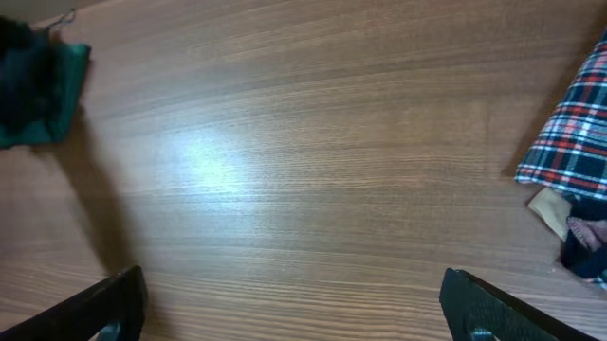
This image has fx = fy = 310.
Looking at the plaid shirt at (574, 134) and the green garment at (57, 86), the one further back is the green garment.
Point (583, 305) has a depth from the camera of 31 centimetres.
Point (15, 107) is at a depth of 53 centimetres.
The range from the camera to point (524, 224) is 33 centimetres.
